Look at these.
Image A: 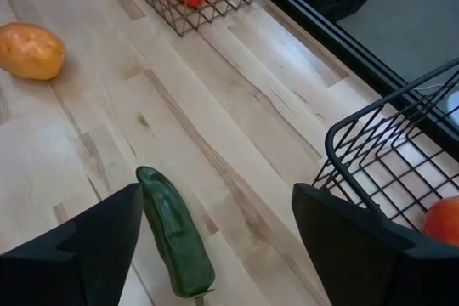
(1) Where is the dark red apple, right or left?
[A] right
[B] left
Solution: [A]
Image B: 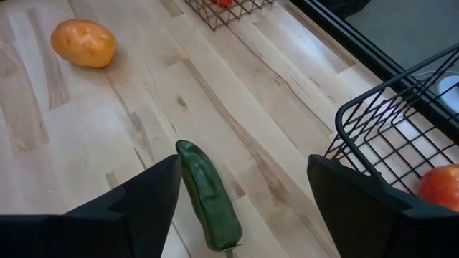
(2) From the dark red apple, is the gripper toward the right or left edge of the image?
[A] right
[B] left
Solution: [B]
